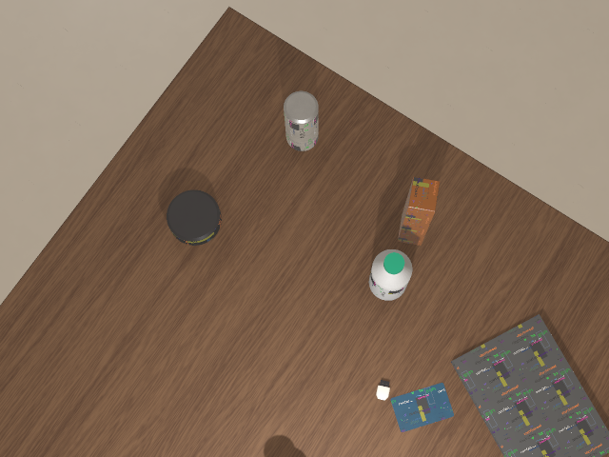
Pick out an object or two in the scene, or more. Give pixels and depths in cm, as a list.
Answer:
- box [418, 210]: 138.3 cm
- bottle [390, 274]: 143.0 cm

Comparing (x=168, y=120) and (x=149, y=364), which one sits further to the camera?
(x=168, y=120)

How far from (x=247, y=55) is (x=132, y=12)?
33.09 inches

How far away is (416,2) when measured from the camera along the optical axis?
2388mm

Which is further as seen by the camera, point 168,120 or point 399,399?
point 168,120

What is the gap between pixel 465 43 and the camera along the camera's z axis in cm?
235.8

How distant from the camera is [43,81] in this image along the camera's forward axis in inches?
92.46

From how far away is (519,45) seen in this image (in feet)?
7.73

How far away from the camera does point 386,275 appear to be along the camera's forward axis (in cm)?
143.4

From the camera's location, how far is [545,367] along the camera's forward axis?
1.50 m

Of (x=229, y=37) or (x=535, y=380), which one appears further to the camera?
(x=229, y=37)

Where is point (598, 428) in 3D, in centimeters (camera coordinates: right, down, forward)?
(44.3, 30.2, 147.4)

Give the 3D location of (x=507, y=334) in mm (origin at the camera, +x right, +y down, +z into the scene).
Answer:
(314, 164, 1512)

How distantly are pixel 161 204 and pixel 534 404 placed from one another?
665 mm

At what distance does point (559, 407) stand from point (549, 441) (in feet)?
0.17

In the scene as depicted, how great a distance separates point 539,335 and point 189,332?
543 millimetres

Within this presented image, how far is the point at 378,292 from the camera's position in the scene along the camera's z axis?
4.953ft

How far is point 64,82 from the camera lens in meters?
2.35
